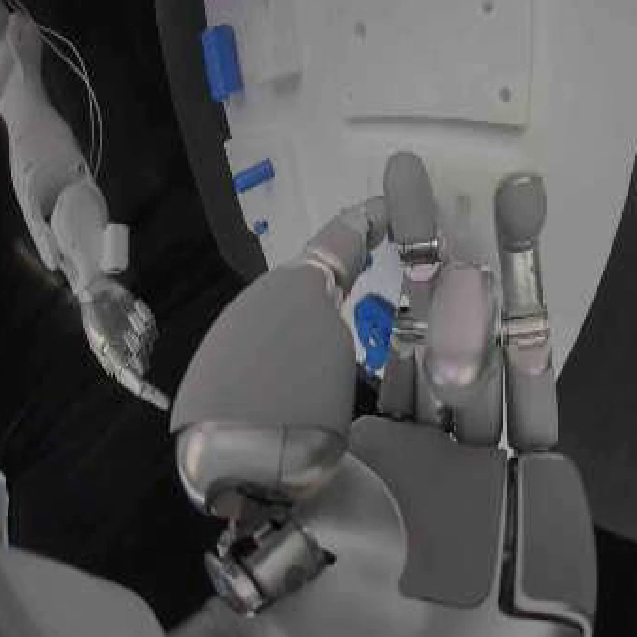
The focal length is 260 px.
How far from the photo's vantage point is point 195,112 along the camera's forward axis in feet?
1.06

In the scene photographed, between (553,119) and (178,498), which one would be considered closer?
(553,119)

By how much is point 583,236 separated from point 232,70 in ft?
0.95

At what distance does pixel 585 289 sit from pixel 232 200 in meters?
0.39

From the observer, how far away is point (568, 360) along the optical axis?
110 mm

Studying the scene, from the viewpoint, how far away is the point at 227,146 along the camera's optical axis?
26.8 cm

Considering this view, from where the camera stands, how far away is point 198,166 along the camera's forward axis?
399 mm

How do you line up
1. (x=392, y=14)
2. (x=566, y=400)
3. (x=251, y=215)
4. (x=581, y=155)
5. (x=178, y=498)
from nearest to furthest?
(x=581, y=155) < (x=392, y=14) < (x=566, y=400) < (x=251, y=215) < (x=178, y=498)

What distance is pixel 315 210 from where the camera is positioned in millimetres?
212

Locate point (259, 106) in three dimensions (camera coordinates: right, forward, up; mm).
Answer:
(-61, 203, 152)

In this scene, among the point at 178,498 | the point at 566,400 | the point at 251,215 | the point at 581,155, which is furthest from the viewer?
the point at 178,498

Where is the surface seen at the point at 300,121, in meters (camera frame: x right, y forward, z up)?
(-0.018, 0.175, 0.119)

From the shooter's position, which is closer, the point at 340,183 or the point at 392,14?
the point at 392,14

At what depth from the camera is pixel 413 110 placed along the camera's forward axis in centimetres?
10.6

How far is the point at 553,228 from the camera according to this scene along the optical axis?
0.09m

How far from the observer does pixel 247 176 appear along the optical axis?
0.20 metres

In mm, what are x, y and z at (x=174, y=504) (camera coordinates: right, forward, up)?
(-456, 678, -459)

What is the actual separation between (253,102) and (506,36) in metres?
0.22

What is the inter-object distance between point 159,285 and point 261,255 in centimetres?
102.4

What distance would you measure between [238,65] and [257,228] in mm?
138

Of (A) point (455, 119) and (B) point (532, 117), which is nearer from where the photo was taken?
(B) point (532, 117)

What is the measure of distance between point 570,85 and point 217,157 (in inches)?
14.94

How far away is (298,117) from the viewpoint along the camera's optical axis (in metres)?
0.17
